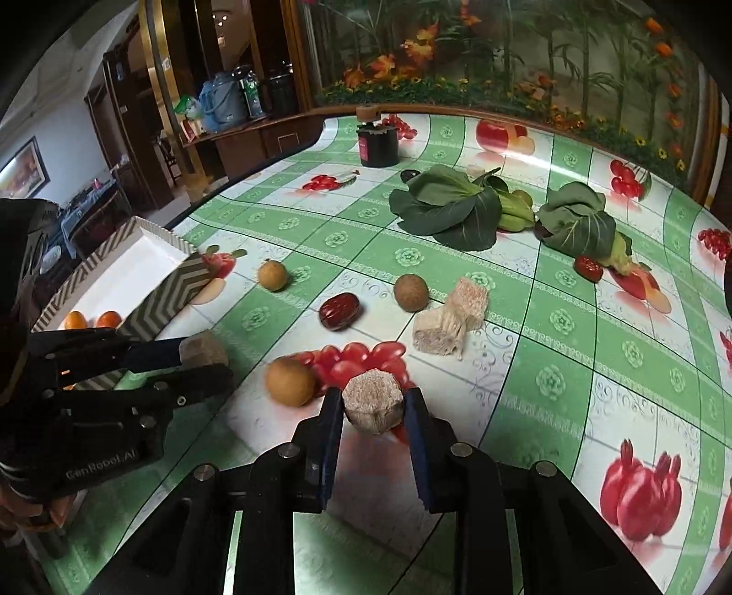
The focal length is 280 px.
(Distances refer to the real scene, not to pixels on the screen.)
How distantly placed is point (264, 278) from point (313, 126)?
131.6cm

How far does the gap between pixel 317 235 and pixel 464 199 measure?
0.454 ft

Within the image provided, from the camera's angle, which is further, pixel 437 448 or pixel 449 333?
pixel 449 333

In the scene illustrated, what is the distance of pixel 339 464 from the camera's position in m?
0.127

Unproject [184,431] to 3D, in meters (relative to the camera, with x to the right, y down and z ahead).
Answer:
(-0.117, 0.067, 0.142)

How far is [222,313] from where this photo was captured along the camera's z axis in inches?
7.97

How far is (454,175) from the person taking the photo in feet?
0.755

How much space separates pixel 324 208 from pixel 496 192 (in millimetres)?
179

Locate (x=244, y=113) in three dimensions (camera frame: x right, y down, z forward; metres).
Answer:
(-0.684, -1.176, 1.119)

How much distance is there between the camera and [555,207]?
0.212 meters

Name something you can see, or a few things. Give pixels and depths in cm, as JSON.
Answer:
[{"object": "chunk", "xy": [201, 350], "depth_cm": 14.3}]

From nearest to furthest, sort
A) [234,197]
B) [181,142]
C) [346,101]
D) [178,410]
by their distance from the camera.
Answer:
1. [178,410]
2. [234,197]
3. [346,101]
4. [181,142]

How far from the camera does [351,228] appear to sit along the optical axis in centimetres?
25.4

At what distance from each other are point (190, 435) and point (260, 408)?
0.174 ft

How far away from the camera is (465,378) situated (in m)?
0.149

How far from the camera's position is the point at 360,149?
13.63 inches

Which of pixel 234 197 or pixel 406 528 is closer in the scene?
pixel 406 528

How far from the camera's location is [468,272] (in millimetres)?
201
